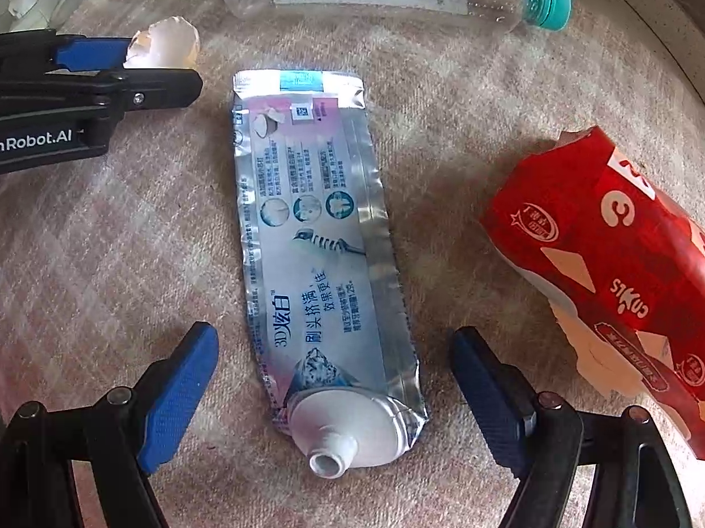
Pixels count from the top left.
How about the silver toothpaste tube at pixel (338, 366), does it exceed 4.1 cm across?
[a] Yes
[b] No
a
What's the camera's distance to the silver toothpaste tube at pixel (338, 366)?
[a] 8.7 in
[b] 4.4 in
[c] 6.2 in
b
